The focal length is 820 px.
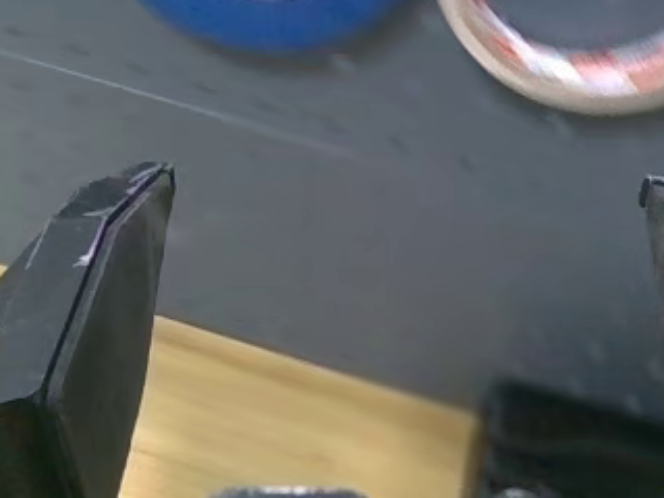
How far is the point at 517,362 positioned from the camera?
353 mm

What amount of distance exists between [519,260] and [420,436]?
0.105 meters

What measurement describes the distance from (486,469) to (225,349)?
0.431 feet

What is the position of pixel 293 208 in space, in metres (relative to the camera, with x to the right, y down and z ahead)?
(-0.015, -0.016, 0.331)

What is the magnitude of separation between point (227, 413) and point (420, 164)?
0.489 ft

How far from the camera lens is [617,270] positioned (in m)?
0.305

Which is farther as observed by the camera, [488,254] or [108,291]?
[488,254]

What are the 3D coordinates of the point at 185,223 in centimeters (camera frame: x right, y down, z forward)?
(-6.2, -1.1, 35.4)

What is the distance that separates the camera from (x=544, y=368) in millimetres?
351

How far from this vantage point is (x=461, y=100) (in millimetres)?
275

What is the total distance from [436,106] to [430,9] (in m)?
0.037

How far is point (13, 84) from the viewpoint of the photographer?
32.8 centimetres

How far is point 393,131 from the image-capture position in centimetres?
29.1

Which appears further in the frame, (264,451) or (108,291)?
(264,451)

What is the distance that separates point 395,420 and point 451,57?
0.598 ft

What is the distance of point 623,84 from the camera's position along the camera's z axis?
23.9 cm

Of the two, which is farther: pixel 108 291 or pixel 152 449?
pixel 152 449

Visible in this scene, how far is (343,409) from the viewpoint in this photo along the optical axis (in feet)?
1.254

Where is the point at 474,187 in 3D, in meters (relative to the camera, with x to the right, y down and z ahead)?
(0.051, -0.022, 0.298)

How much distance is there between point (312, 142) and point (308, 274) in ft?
0.231

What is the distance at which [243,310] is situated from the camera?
0.381 m
